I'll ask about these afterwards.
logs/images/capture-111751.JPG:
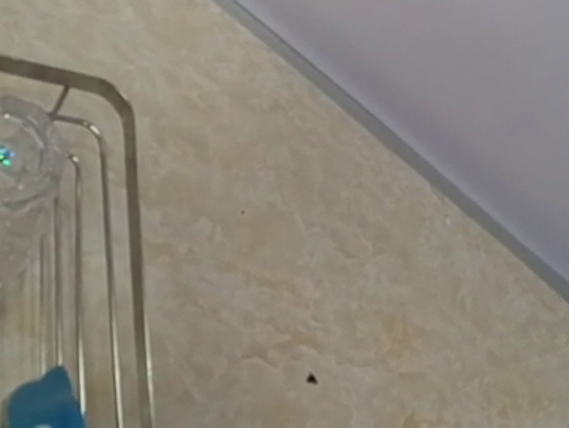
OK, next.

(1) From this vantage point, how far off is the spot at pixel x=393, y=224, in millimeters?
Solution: That's 661 millimetres.
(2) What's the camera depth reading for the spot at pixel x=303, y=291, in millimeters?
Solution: I'd say 573 millimetres.
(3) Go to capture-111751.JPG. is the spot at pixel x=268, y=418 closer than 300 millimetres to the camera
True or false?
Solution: False
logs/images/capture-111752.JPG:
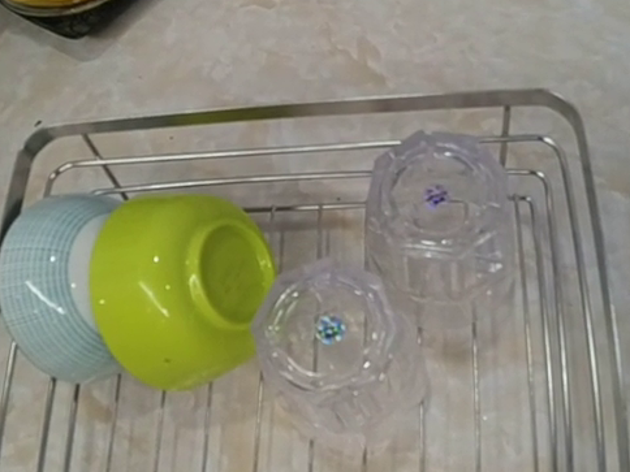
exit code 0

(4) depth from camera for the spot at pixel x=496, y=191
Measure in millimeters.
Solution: Depth: 298 millimetres.
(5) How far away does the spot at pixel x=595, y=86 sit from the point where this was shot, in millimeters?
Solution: About 440 millimetres.
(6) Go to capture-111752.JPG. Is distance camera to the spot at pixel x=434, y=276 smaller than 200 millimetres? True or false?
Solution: False
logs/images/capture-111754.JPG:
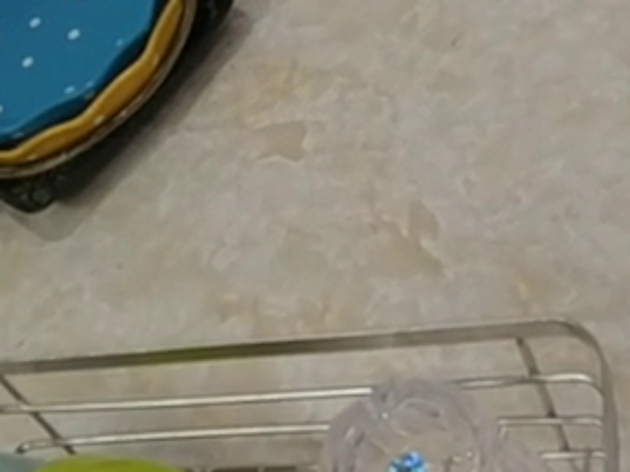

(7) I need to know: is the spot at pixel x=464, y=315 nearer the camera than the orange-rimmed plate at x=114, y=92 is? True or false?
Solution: True
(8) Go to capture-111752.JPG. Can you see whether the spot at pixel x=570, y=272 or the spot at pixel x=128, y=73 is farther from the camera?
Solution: The spot at pixel x=128, y=73, it's more distant.
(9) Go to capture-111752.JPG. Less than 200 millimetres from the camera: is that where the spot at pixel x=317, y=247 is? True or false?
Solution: False
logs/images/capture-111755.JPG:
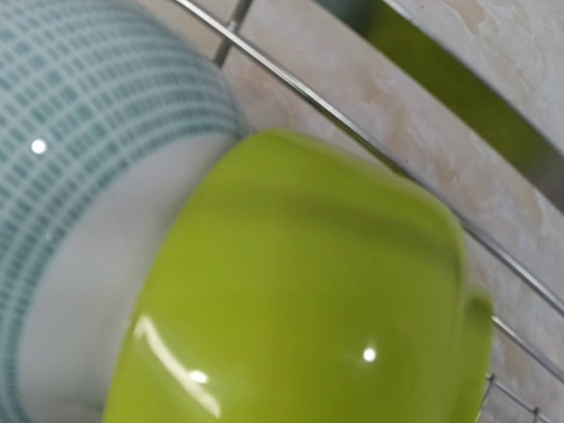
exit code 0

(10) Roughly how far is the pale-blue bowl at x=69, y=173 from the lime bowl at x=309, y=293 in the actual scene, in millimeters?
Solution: 40 millimetres
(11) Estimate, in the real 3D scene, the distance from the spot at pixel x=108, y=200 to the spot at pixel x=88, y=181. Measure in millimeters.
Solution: roughly 4 millimetres
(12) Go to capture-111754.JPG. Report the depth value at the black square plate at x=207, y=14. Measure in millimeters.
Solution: That's 687 millimetres.
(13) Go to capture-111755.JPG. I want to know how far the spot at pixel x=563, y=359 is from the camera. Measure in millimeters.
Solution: I'd say 226 millimetres.
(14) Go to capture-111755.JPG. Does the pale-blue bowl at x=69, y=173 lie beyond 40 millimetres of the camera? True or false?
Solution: True
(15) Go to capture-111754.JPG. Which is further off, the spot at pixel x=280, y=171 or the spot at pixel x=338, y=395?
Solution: The spot at pixel x=280, y=171, by depth.
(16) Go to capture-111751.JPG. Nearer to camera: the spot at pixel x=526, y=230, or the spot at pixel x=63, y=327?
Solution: The spot at pixel x=63, y=327, it seems.
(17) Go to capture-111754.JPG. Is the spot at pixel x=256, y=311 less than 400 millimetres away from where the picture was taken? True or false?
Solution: False
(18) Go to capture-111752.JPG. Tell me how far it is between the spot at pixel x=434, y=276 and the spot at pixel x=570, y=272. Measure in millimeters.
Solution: The distance is about 131 millimetres.
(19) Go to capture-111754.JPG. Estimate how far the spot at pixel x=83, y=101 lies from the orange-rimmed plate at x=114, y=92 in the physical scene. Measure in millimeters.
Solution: About 19 millimetres apart.
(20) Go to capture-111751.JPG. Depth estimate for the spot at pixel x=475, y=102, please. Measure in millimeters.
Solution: 680 millimetres.
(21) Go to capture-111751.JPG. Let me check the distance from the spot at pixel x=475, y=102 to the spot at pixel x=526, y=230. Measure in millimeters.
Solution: It comes to 163 millimetres.
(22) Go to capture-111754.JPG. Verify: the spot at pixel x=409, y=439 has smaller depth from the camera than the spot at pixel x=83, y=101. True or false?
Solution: True
